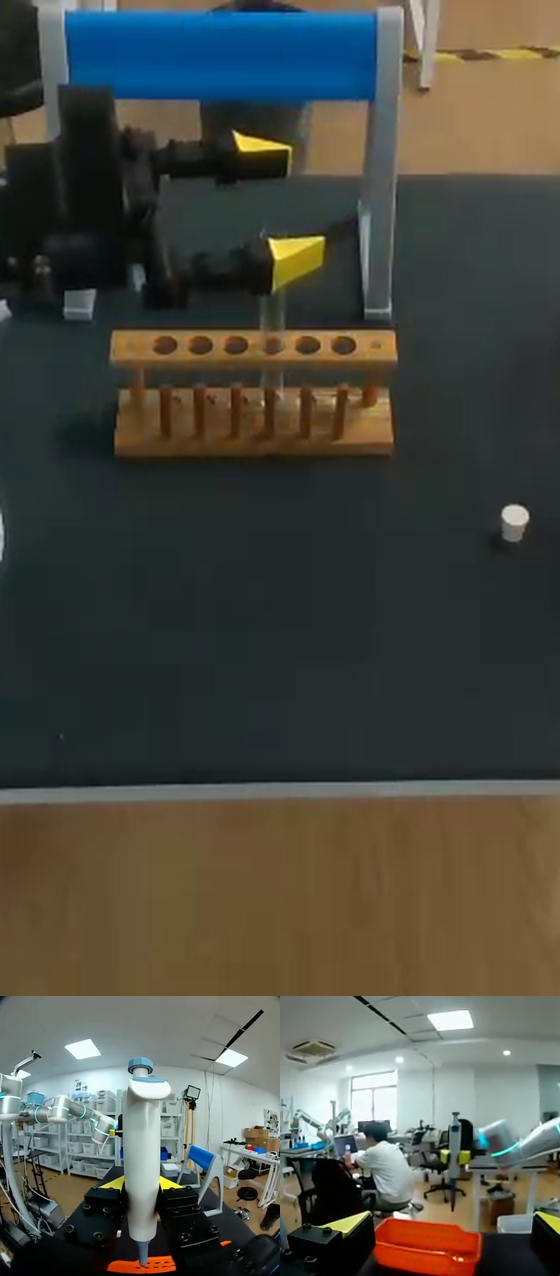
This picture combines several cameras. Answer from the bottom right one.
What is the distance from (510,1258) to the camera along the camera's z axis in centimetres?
50.9

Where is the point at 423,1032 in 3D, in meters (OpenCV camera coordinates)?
(0.009, -1.756, 3.414)

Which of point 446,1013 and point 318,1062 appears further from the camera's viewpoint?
point 318,1062

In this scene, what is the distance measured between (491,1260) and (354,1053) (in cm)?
460.4

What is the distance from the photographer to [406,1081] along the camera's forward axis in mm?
5567

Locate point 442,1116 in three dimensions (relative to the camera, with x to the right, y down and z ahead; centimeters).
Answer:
(55.2, -47.8, 532.6)

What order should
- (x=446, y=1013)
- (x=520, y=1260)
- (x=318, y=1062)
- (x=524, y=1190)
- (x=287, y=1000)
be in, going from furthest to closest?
(x=318, y=1062), (x=524, y=1190), (x=446, y=1013), (x=287, y=1000), (x=520, y=1260)

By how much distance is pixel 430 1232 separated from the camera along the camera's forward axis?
2.000 feet

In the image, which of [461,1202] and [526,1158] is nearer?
[526,1158]

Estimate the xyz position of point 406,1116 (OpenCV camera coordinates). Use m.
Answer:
(-0.346, -0.498, 5.603)

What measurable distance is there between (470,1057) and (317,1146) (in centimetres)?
361.4

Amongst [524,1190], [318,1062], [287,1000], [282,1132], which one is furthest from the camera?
[318,1062]

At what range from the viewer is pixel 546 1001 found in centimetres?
198.3

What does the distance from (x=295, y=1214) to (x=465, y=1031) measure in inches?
148.71

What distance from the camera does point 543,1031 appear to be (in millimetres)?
2893

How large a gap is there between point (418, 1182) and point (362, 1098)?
3.199 metres

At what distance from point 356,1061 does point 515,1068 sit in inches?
148.41

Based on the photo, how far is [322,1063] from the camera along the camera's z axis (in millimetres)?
4517

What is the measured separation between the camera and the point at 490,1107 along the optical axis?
499.4 centimetres

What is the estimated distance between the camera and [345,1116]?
3527mm

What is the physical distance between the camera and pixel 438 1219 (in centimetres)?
242.3

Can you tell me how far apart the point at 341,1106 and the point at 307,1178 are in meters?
5.133
